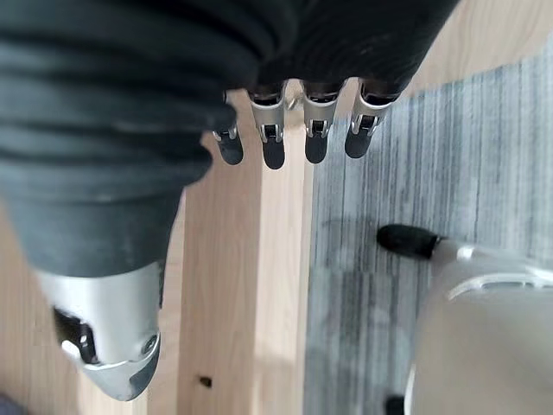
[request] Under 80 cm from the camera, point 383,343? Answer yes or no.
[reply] yes
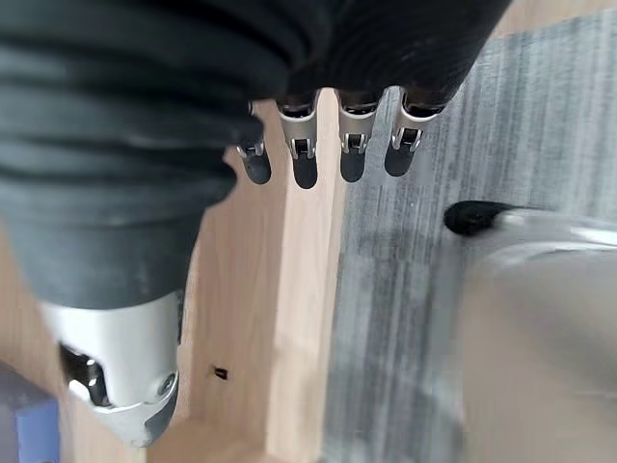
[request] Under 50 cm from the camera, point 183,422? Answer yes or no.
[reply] no
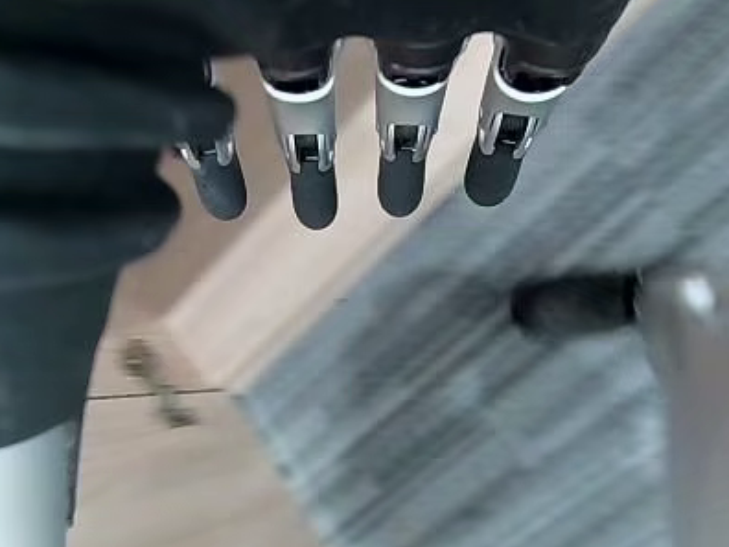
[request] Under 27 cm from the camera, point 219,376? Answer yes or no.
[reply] no
